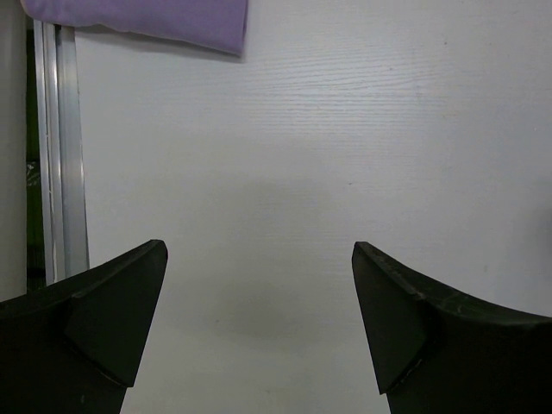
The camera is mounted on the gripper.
The lavender t-shirt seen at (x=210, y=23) lies roughly twenty-seven centimetres from the fingertips.
